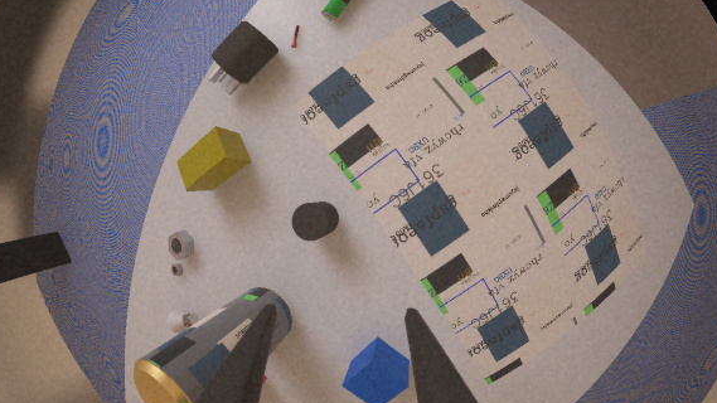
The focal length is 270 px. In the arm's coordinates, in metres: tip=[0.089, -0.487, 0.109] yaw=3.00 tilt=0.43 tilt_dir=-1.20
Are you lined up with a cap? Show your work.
Cap: at (314, 221)
Going straight down, the gripper lands at: (373, 253)
Offset right in the picture ~ -0.036 m
Offset up in the picture ~ 0.025 m
Picture right, in the arm's axes = (cos(yaw), sin(yaw)) = (cos(3.00), sin(3.00)) = (-0.990, 0.141)
Picture up, in the arm's axes = (-sin(yaw), cos(yaw)) = (-0.141, -0.990)
Move = offset right * picture right + offset up * picture up = -0.036 * (-0.990, 0.141) + 0.025 * (-0.141, -0.990) = (0.032, -0.030) m
Goal = tip + move = (0.089, -0.487) + (0.032, -0.030) = (0.121, -0.517) m
Distance to move = sqrt(0.032**2 + (-0.030)**2) = 0.044 m
Lined up (within 0.02 m)? 0.044 >= 0.02, so no
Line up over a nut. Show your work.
Nut: at (175, 244)
Going straight down, the gripper lands at: (373, 253)
Offset right in the picture ~ -0.196 m
Offset up in the picture ~ -0.008 m (as if seen from straight overhead; perspective puts the point's pixel above the landing spot)
Picture right, in the arm's axes = (cos(yaw), sin(yaw)) = (cos(3.00), sin(3.00)) = (-0.990, 0.141)
Picture up, in the arm's axes = (-sin(yaw), cos(yaw)) = (-0.141, -0.990)
Move = offset right * picture right + offset up * picture up = -0.196 * (-0.990, 0.141) + (-0.008) * (-0.141, -0.990) = (0.195, -0.020) m
Goal = tip + move = (0.089, -0.487) + (0.195, -0.020) = (0.284, -0.507) m
Distance to move = sqrt(0.195**2 + (-0.020)**2) = 0.196 m
Lined up before the move (within 0.02 m)? 0.196 >= 0.02, so no
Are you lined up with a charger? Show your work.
Charger: at (242, 56)
Going straight down, the gripper lands at: (373, 253)
Offset right in the picture ~ -0.102 m
Offset up in the picture ~ 0.153 m
Picture right, in the arm's axes = (cos(yaw), sin(yaw)) = (cos(3.00), sin(3.00)) = (-0.990, 0.141)
Picture up, in the arm's axes = (-sin(yaw), cos(yaw)) = (-0.141, -0.990)
Move = offset right * picture right + offset up * picture up = -0.102 * (-0.990, 0.141) + 0.153 * (-0.141, -0.990) = (0.079, -0.166) m
Goal = tip + move = (0.089, -0.487) + (0.079, -0.166) = (0.168, -0.653) m
Distance to move = sqrt(0.079**2 + (-0.166)**2) = 0.184 m
Lined up (within 0.02 m)? 0.184 >= 0.02, so no
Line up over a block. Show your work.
Block: at (377, 374)
Going straight down, the gripper lands at: (373, 253)
Offset right in the picture ~ 0.013 m
Offset up in the picture ~ -0.082 m
Picture right, in the arm's axes = (cos(yaw), sin(yaw)) = (cos(3.00), sin(3.00)) = (-0.990, 0.141)
Picture up, in the arm's axes = (-sin(yaw), cos(yaw)) = (-0.141, -0.990)
Move = offset right * picture right + offset up * picture up = 0.013 * (-0.990, 0.141) + (-0.082) * (-0.141, -0.990) = (-0.001, 0.083) m
Goal = tip + move = (0.089, -0.487) + (-0.001, 0.083) = (0.088, -0.404) m
Distance to move = sqrt((-0.001)**2 + 0.083**2) = 0.083 m
Lined up before the move (within 0.02 m)? 0.083 >= 0.02, so no
